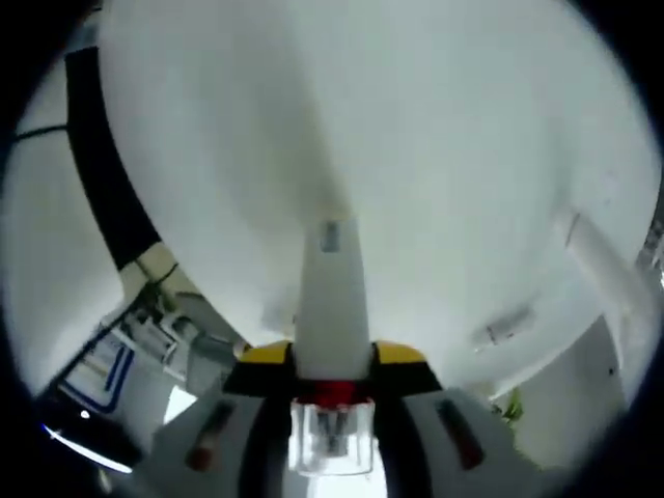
**Question:** The spot at 218,316 vs the spot at 321,162, which is nearer the lens?
**Answer:** The spot at 321,162.

**Question:** Order the spot at 352,285 and the spot at 340,346 by distance to the camera: which is closest?
**Answer:** The spot at 340,346.

**Question:** Looking at this photo, what's the depth of the spot at 293,70?
**Answer:** 102 mm.

**Question:** Report the point-to-point distance between the spot at 340,346 and the spot at 314,326.
**Answer:** 16 mm.

**Question:** camera to the spot at 314,326 distance pls
**Answer:** 100 mm.

**Question:** How far into the scene is the spot at 491,102, counting from the camera?
**Answer:** 94 mm.

